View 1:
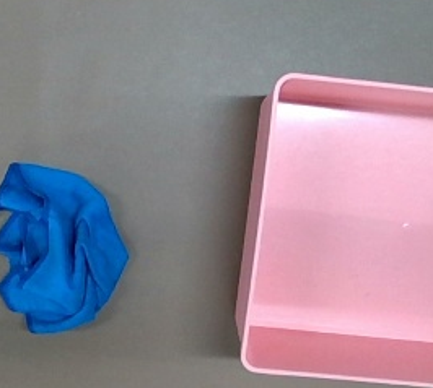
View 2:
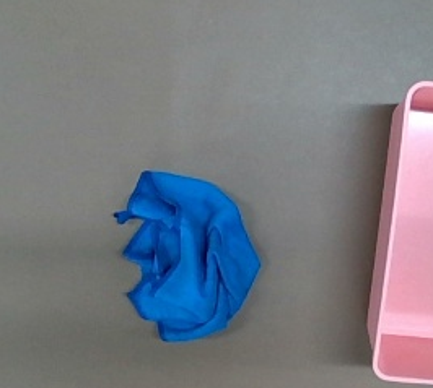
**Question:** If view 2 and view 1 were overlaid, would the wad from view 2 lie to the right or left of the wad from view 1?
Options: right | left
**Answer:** right

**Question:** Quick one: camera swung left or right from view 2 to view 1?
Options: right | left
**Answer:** right

